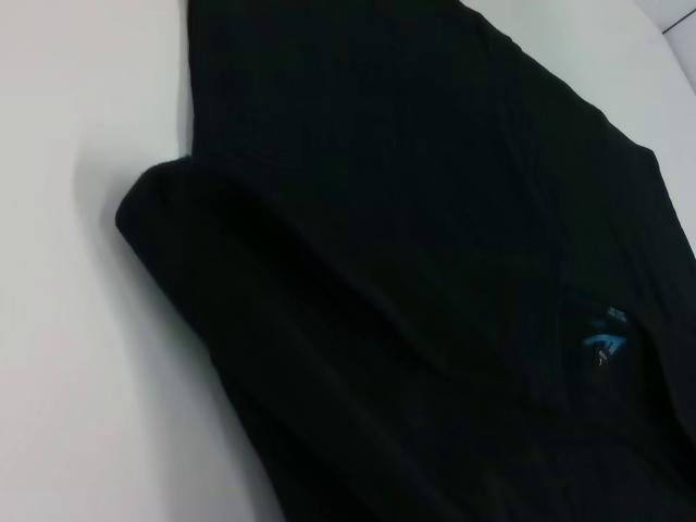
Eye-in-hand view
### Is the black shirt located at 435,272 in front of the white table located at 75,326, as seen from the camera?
Nope.

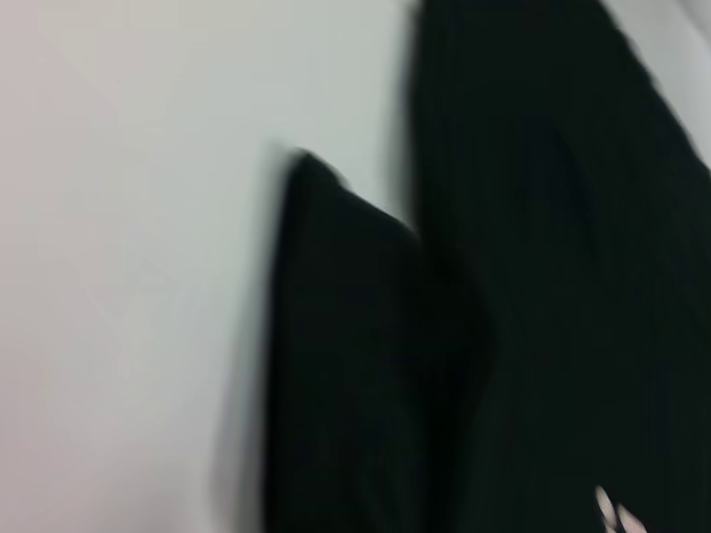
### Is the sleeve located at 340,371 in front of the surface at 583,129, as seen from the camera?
Yep.

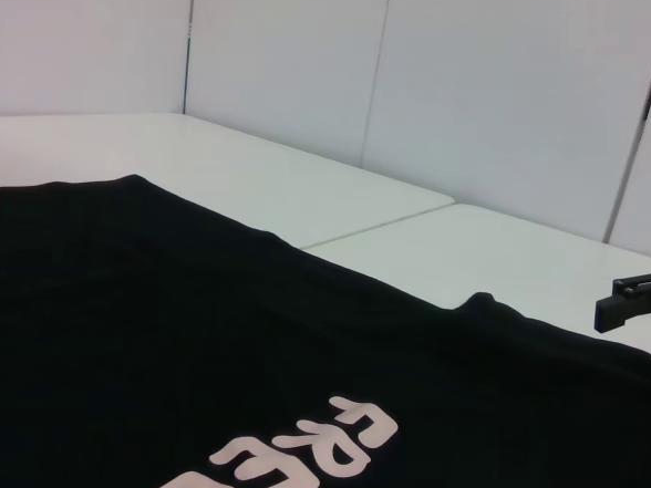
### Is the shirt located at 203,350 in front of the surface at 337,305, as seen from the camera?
Yep.

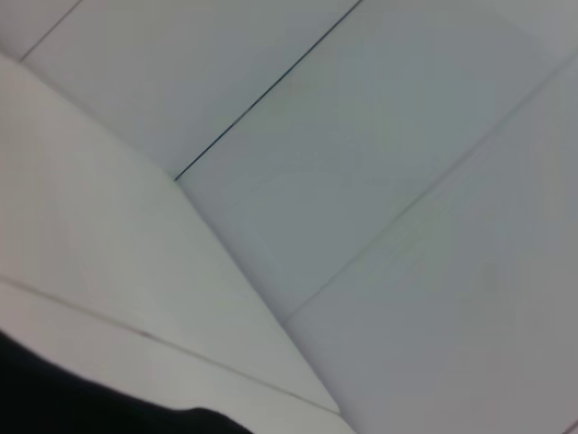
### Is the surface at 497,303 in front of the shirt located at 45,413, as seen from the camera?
Nope.

